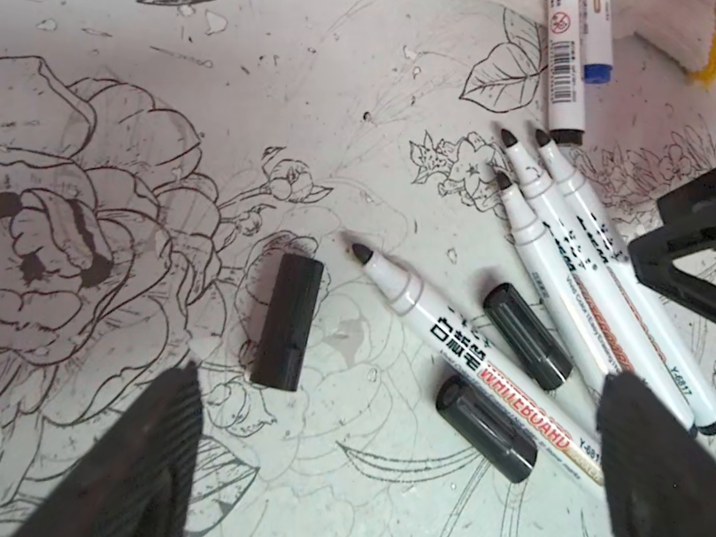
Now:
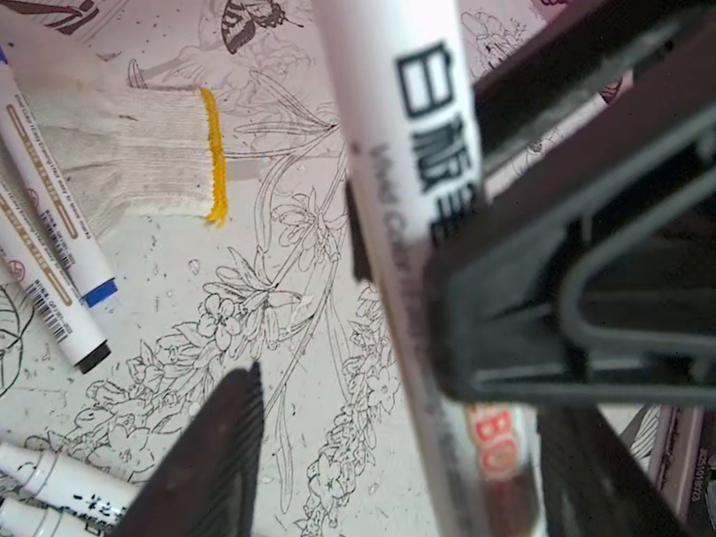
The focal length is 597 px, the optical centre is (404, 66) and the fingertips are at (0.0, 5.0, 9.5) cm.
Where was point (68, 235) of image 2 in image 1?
[592, 7]
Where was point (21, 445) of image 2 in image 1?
[531, 153]
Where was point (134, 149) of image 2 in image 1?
out of view
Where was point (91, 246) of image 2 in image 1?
[605, 26]
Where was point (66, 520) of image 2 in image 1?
[547, 236]
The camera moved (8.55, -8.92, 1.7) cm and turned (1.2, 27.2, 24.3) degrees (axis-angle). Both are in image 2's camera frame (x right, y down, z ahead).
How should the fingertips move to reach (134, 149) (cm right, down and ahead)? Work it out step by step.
In image 1: out of view, so can't triangulate
Estimated depth ≈ 29.1 cm
Right of the camera ≈ -13.1 cm
Down from the camera ≈ 3.8 cm
From the fingertips = (right, down, depth) − fingertips = (-13.1, 3.8, 29.1) − (0.0, 5.0, 9.5) = (-13.1, -1.2, 19.6) cm
Between the fingers? no
